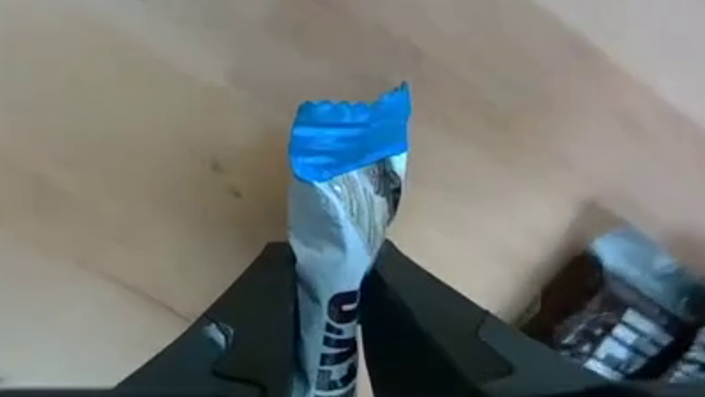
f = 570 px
**Question:** What's the length of the vector from the surface at column 592, row 41 to the surface at column 451, row 30 in inches? Roughly is fine. Number only.
**Answer:** 1

**Question:** What's the distance from my viewpoint to the blue-and-white candy bar at pixel column 338, row 242 in inches? Roughly is fine. Number only.
**Answer:** 3

**Question:** Measure how far the surface at column 334, row 290 and the surface at column 633, row 119 are from each other. Use inches. Roughly is fine. Number only.
**Answer:** 3

**Question:** Depth check: is the surface at column 348, row 295 in front of the surface at column 633, row 119 from the camera's point of view? (yes/no)
**Answer:** yes

**Question:** What's the camera's distance to the surface at column 334, row 290 in inches? Roughly is fine. Number only.
**Answer:** 4

**Question:** What's the distance from my viewpoint to the surface at column 592, row 41 in inches? Roughly is fine. Number only.
**Answer:** 4

**Question:** For this image, determine the depth of the surface at column 444, row 25. Use inches. Roughly is fine. Number only.
**Answer:** 4

**Question:** Estimate the distance between the camera and the surface at column 451, row 30. Use inches. Roughly is fine. Number only.
**Answer:** 4

